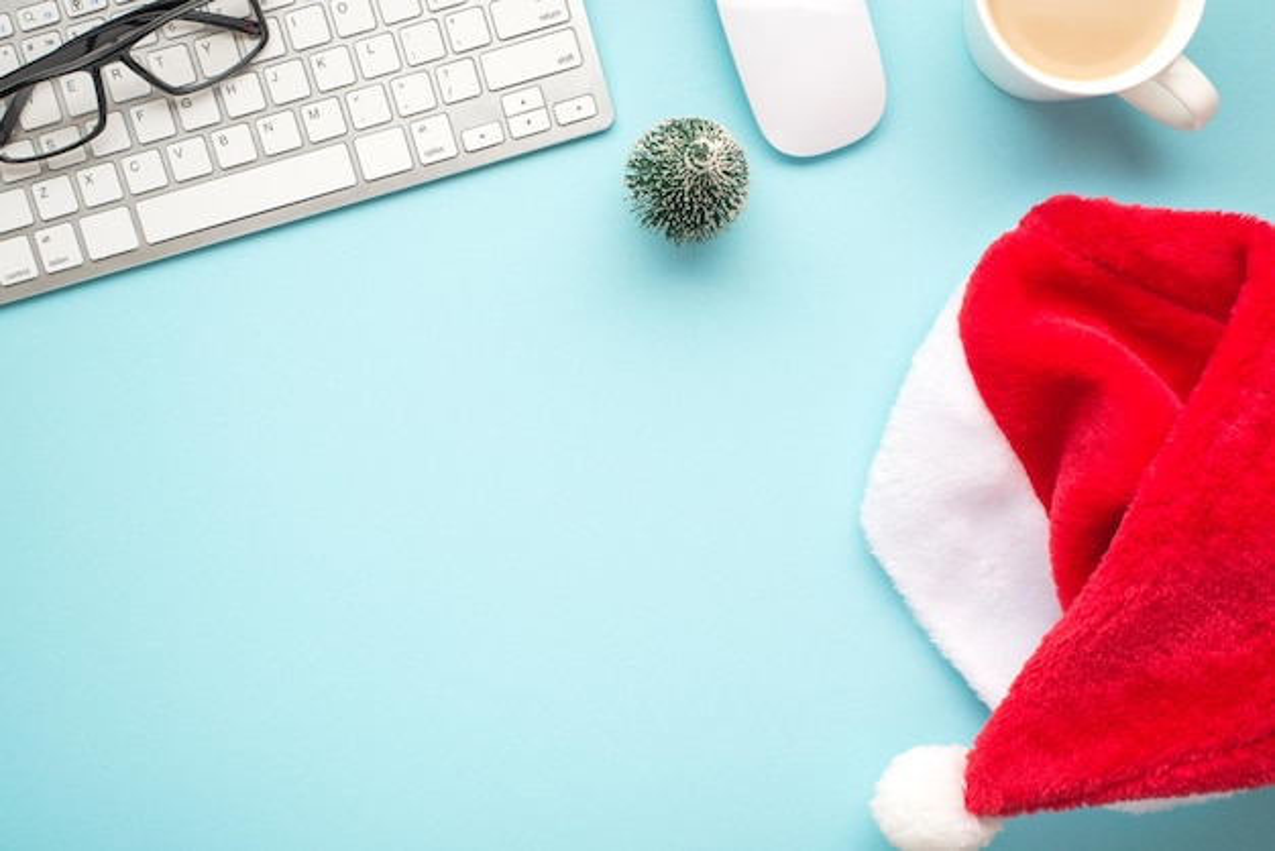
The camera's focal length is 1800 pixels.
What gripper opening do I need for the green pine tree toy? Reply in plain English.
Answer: Around 1.9 inches across.
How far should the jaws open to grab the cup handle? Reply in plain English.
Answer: About 1.5 inches, judging by the image.
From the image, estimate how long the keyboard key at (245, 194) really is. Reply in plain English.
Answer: around 3.6 inches
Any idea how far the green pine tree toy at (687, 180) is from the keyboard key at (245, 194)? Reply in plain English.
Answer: 7.4 inches or so.
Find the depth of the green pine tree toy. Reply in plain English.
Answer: 26.8 inches.
